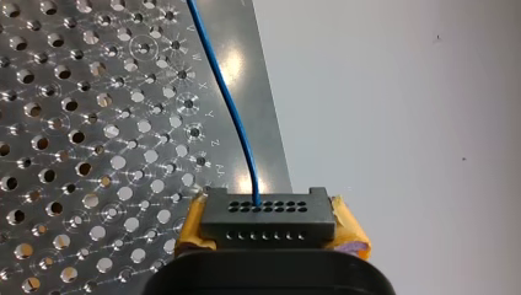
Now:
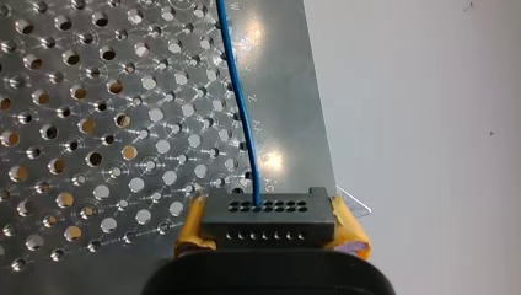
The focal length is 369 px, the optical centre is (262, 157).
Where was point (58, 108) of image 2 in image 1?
[18, 159]
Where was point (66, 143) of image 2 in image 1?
[26, 193]
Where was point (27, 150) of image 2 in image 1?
out of view
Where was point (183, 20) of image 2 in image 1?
[146, 70]
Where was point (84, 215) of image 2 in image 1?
[43, 266]
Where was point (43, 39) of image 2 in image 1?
[5, 93]
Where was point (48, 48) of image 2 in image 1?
[10, 101]
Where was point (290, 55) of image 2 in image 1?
[251, 101]
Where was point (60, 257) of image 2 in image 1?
out of view
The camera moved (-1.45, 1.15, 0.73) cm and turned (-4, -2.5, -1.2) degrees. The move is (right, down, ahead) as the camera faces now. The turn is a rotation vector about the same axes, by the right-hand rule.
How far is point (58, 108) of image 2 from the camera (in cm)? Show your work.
Same point in image 1: (18, 159)
Lens distortion: small
Without the rotation = (18, 159) rotated by (4, 2.5, 1.2) degrees = (40, 129)
Disparity in y = 129 - 108 = 21 px
Pixels from centre = 129 - 157 = -28 px
Depth = (focal length * move down - pixels from centre * move ahead) / disparity = (369 * 1.15 - (-28) * 0.73) / 21 = (424.35 - (-20.44)) / 21 = 444.79 / 21 = 21.2 cm
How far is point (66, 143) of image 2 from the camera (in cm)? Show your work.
Same point in image 1: (26, 193)
Lens distortion: small
Without the rotation = (26, 193) rotated by (4, 2.5, 1.2) degrees = (49, 162)
Disparity in y = 162 - 143 = 19 px
Pixels from centre = 162 - 157 = 5 px
Depth = (focal length * move down - pixels from centre * move ahead) / disparity = (369 * 1.15 - 5 * 0.73) / 19 = (424.35 - 3.65) / 19 = 420.7 / 19 = 22.1 cm
